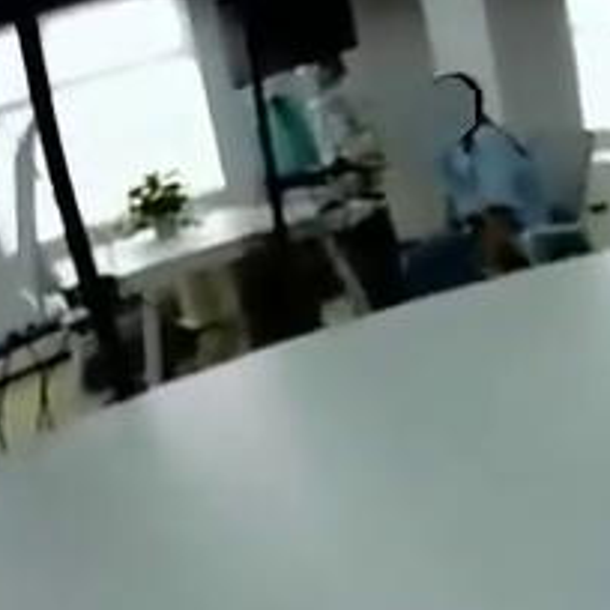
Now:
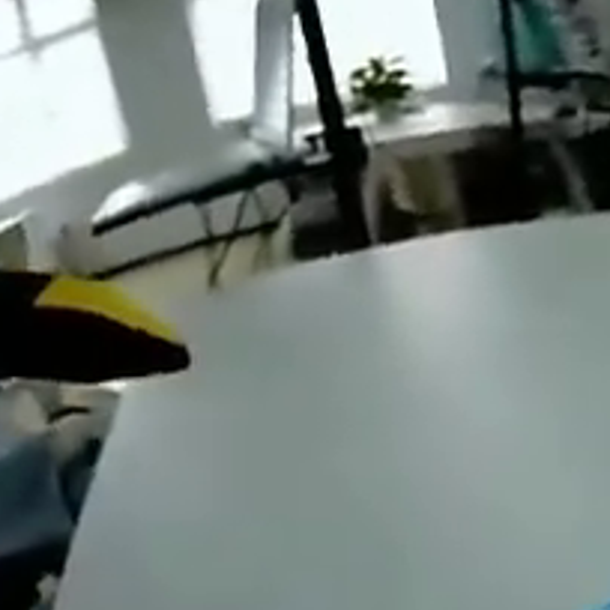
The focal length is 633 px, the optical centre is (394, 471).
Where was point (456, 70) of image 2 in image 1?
[232, 172]
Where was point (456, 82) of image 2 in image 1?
[233, 184]
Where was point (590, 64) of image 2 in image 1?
[351, 153]
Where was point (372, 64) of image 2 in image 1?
[148, 181]
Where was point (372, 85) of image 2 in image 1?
[149, 201]
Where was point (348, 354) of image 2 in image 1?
[98, 520]
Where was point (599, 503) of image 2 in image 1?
out of view
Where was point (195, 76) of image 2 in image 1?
out of view
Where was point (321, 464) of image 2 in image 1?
out of view
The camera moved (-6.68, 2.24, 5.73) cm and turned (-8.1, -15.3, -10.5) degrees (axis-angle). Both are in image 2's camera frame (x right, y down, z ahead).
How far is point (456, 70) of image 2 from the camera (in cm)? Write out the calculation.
Same point in image 1: (232, 172)
Lens distortion: too large to triangulate
Depth by eye ≈ 366.4 cm
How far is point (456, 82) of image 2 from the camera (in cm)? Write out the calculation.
Same point in image 1: (233, 184)
Lens distortion: too large to triangulate
Depth by eye ≈ 371.1 cm
